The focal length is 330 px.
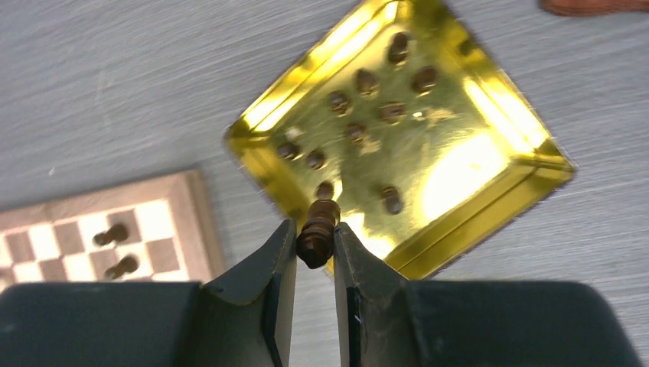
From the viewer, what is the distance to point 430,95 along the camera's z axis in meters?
0.253

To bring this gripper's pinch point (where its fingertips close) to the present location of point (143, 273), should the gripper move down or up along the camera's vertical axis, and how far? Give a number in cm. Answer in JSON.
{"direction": "down", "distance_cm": 5.8}

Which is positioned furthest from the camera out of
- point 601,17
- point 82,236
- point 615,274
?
point 82,236

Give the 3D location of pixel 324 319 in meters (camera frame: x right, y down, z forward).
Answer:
(0.003, 0.119, 0.297)

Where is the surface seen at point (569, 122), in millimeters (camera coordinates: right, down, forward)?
(185, -48, 244)

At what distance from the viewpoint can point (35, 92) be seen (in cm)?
31.5

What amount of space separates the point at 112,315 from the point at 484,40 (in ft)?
0.937

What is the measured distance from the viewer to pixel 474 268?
27.0 centimetres

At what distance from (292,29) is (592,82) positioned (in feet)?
0.749

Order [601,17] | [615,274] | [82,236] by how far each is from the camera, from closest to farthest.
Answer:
[601,17], [615,274], [82,236]

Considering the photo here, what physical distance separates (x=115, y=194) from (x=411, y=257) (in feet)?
0.847

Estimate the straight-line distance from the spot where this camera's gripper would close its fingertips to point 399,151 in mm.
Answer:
139

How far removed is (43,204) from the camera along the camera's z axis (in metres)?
0.299

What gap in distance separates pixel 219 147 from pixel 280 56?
9.4 cm

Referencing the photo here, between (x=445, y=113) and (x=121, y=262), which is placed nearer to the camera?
(x=445, y=113)

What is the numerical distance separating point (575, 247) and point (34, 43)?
50.3 cm

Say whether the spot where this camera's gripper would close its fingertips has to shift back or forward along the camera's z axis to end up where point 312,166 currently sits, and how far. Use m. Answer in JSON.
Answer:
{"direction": "forward", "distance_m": 0.124}

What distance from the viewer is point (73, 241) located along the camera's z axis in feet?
0.983

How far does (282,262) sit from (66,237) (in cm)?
30.4

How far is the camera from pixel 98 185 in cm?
31.7

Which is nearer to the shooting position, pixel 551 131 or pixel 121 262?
pixel 551 131

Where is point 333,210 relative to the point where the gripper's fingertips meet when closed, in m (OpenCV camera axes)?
(0.009, -0.007, 0.016)

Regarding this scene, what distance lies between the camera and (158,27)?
286mm

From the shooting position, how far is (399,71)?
0.837 feet

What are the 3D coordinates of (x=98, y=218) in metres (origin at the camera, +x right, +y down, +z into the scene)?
(-0.198, 0.027, 0.292)

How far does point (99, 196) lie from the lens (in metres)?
0.289
